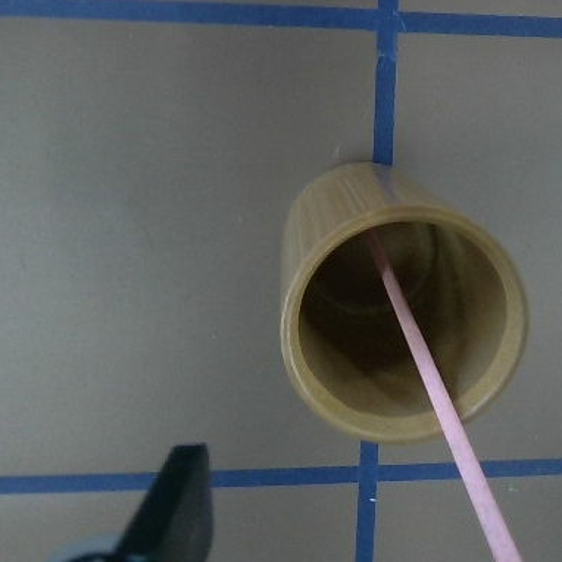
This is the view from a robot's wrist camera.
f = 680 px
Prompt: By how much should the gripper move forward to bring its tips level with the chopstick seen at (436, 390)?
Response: About 7.3 cm, forward only.

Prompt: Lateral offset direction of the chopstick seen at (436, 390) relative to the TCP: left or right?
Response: It's right for the chopstick seen at (436, 390).

